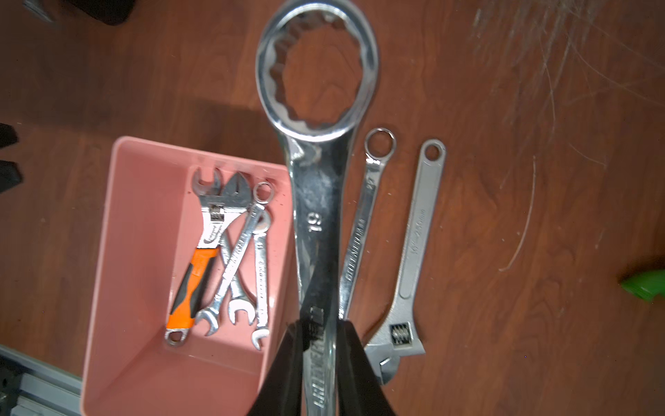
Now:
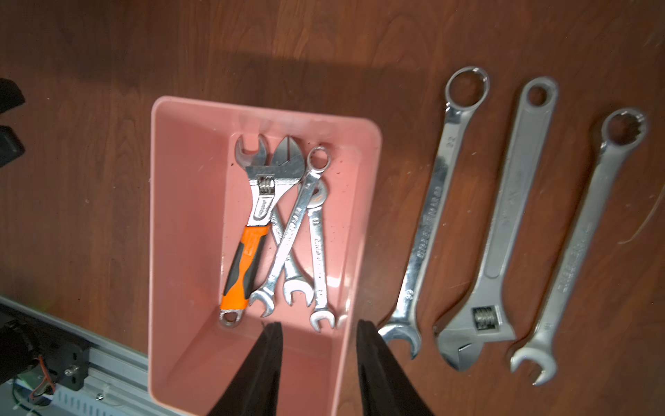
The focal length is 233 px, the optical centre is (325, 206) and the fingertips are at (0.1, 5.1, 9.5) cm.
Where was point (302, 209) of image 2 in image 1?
[248, 234]
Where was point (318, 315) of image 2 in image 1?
[259, 333]
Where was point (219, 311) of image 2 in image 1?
[165, 330]
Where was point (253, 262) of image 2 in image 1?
[200, 282]
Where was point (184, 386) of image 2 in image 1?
[117, 406]
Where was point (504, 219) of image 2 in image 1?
[412, 248]
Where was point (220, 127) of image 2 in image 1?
[178, 161]
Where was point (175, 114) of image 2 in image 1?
[136, 150]
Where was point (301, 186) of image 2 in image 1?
[248, 214]
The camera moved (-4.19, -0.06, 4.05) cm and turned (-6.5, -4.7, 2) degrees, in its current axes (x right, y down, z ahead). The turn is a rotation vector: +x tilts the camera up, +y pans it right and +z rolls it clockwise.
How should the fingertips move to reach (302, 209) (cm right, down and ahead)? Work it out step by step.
In image 1: (248, 234)
Lens distortion: small
Corrected for the turn = (248, 234) rotated by (6.5, 4.7, -2) degrees = (270, 209)
Shift in x = 270 − 302 = -32 px
Pixels from centre = 270 − 325 = -55 px
Depth = (focal length × move right − pixels from centre × move ahead) / shift = (233 × (-4.19) − (-55) × 4.05) / (-32) = (-976.27 − (-222.75)) / (-32) = -753.52 / (-32) = 23.5 cm
Right of the camera = (x − centre x) × depth / focal length = (302 − 325) × 23.5 / 233 = -2.3 cm
Down from the camera = (y − centre y) × depth / focal length = (209 − 206) × 23.5 / 233 = 0.3 cm
Offset = (right, down, depth) − fingertips = (-2.3, 0.3, 23.5) − (0.1, 5.1, 9.5) = (-2.4, -4.8, 14.0) cm
If I closed now, would that point be between the fingertips? no
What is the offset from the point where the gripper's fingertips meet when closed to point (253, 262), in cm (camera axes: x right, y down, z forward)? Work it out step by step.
In image 1: (200, 282)
Lens distortion: small
Corrected for the turn = (200, 282) rotated by (6.5, 4.7, -2) degrees = (229, 255)
Shift in x = 229 − 253 = -24 px
Pixels from centre = 229 − 325 = -96 px
Depth = (focal length × move right − pixels from centre × move ahead) / shift = (233 × (-4.19) − (-96) × 4.05) / (-24) = (-976.27 − (-388.8)) / (-24) = -587.47 / (-24) = 24.5 cm
Right of the camera ≈ -7.6 cm
Down from the camera ≈ 5.5 cm
Offset = (right, down, depth) − fingertips = (-7.6, 5.5, 24.5) − (0.1, 5.1, 9.5) = (-7.7, 0.4, 15.0) cm
If I closed now, would that point be between the fingertips? no
